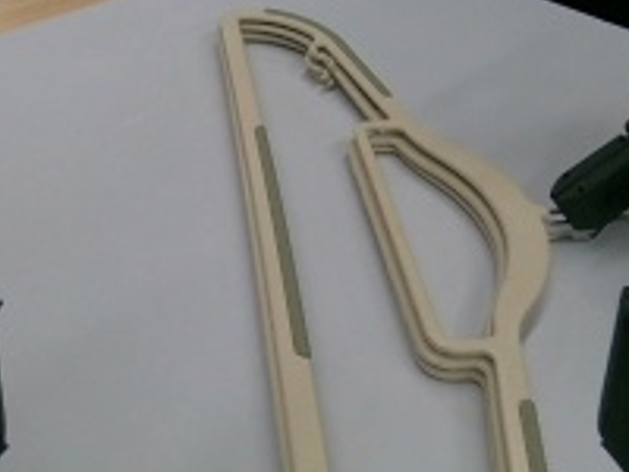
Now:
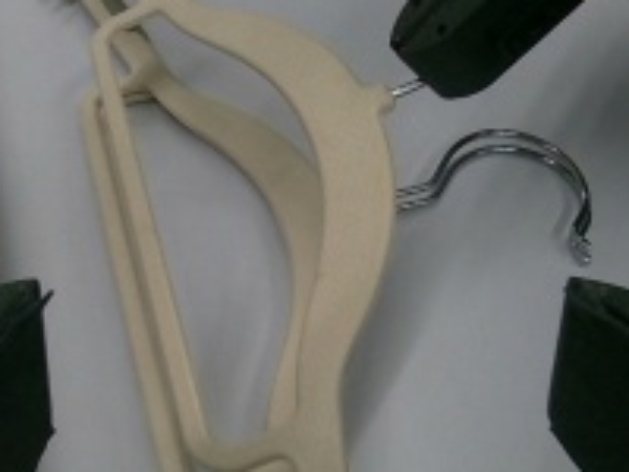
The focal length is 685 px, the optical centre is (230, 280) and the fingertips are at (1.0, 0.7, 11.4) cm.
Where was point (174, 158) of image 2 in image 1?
[413, 189]
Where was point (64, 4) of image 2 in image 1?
[328, 90]
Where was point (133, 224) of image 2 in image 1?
[389, 227]
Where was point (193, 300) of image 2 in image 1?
[430, 267]
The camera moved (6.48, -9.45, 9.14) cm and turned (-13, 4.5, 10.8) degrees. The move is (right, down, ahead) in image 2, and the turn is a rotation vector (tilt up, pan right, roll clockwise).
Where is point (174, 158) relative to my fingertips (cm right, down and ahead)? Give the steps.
Match in image 1: (413, 189)
Lens distortion: small
Corrected for the turn = (413, 189) rotated by (13, -4.5, -10.8) degrees = (330, -3)
Parallax in y = -3 − 158 = -161 px
Pixels from centre = -3 − 280 = -283 px
Depth = (focal length × move down − pixels from centre × move ahead) / parallax = (685 × (-9.45) − (-283) × 9.14) / (-161) = (-6473.25 − (-2586.62)) / (-161) = -3886.63 / (-161) = 24.1 cm
Right of the camera = (x − centre x) × depth / focal length = (174 − 230) × 24.1 / 685 = -2.0 cm
Down from the camera = (y − centre y) × depth / focal length = (158 − 280) × 24.1 / 685 = -4.3 cm
From the fingertips = (right, down, depth) − fingertips = (-2.0, -4.3, 24.1) − (1.0, 0.7, 11.4) = (-3.0, -5.0, 12.7) cm
Between the fingers? no
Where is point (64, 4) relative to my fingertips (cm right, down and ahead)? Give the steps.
Match in image 1: (328, 90)
Lens distortion: small
Corrected for the turn = (328, 90) rotated by (13, -4.5, -10.8) degrees = (224, -101)
Parallax in x = 224 − 64 = 160 px
Pixels from centre = 224 − 230 = -6 px
Depth = (focal length × move right − pixels from centre × move ahead) / parallax = (685 × 6.48 − (-6) × 9.14) / 160 = (4438.8 − (-54.84)) / 160 = 4493.64 / 160 = 28.1 cm
Right of the camera = (x − centre x) × depth / focal length = (64 − 230) × 28.1 / 685 = -6.8 cm
Down from the camera = (y − centre y) × depth / focal length = (4 − 280) × 28.1 / 685 = -11.3 cm
From the fingertips = (right, down, depth) − fingertips = (-6.8, -11.3, 28.1) − (1.0, 0.7, 11.4) = (-7.8, -12.0, 16.7) cm
Between the fingers? no
